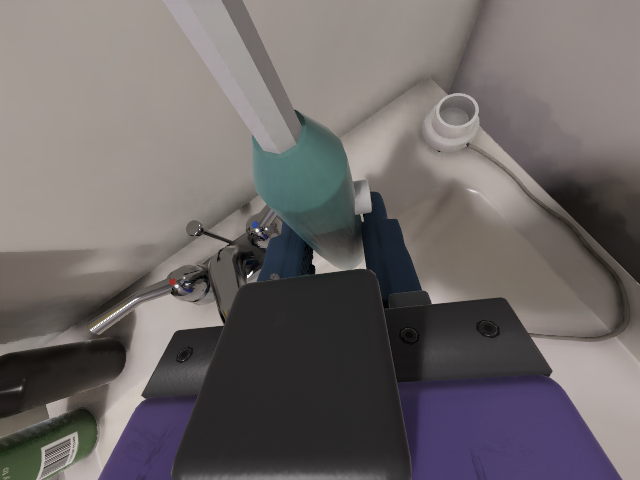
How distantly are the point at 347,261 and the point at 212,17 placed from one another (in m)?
0.13

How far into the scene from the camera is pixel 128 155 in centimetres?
20.3

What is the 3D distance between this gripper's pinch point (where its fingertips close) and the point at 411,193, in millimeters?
188

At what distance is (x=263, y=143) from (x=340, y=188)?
2.3cm

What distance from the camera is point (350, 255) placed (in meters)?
0.14

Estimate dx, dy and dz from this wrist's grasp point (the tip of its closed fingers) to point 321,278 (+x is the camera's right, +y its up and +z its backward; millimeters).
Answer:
(-9, -21, 102)

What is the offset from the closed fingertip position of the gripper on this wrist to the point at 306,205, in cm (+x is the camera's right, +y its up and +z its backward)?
(-1.3, -0.4, 9.2)

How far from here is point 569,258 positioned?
269 mm

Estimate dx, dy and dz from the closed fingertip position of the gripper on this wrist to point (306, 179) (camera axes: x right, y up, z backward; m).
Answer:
(-0.012, 0.001, 0.098)

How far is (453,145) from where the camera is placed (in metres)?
0.30

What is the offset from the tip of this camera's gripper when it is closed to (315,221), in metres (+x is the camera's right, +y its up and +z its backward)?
(-0.011, -0.007, 0.082)

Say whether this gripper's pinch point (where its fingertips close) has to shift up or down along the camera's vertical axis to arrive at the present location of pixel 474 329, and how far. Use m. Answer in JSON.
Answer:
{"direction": "down", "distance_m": 0.034}

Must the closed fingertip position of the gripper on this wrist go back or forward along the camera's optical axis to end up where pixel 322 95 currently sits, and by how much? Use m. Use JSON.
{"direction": "forward", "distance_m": 0.106}

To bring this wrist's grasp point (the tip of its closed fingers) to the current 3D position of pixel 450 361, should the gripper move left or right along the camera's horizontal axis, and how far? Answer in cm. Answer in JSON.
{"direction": "right", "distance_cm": 1.9}

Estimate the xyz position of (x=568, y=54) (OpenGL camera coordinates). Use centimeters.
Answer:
(22.4, 16.7, -24.0)

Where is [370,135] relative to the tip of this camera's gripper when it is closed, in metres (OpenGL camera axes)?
(0.054, 0.119, -0.179)

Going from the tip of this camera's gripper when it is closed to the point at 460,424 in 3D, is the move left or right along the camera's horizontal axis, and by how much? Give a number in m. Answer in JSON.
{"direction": "right", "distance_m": 0.016}

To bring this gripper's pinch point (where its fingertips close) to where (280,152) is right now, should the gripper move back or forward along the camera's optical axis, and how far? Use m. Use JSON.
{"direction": "back", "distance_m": 0.103}

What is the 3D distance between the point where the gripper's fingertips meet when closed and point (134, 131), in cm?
15.9

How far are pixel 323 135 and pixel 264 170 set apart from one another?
0.01 metres
